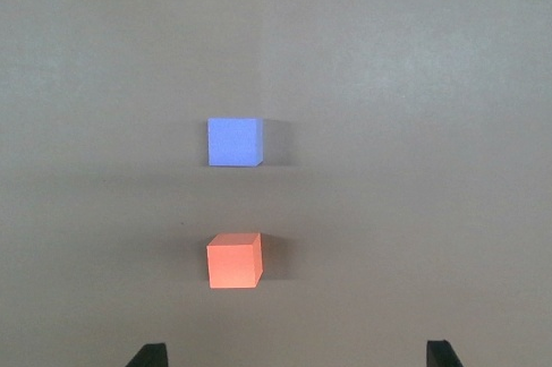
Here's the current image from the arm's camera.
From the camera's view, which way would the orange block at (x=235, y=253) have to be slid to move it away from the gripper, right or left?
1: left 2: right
1

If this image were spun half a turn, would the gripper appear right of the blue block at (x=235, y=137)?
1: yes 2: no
2

